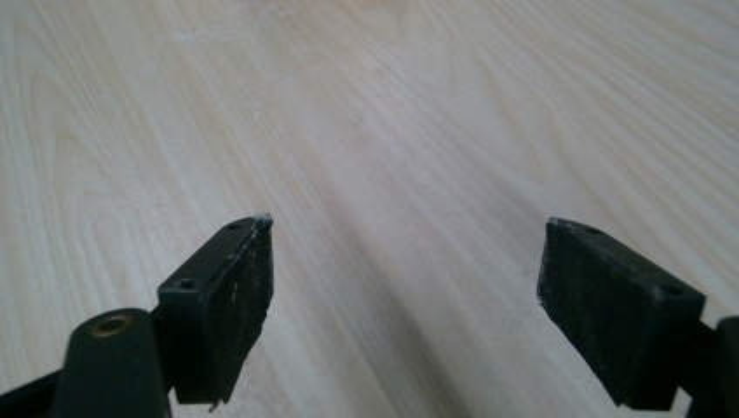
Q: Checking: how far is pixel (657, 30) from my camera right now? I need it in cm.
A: It's roughly 18.6 cm from the lens.
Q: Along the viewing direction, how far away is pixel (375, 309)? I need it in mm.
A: Somewhere near 145 mm.
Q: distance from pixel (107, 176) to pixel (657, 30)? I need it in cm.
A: Around 27.2 cm.
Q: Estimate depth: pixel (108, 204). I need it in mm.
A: 166 mm.
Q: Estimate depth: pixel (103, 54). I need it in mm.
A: Depth: 198 mm.
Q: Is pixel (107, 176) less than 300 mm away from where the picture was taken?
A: Yes
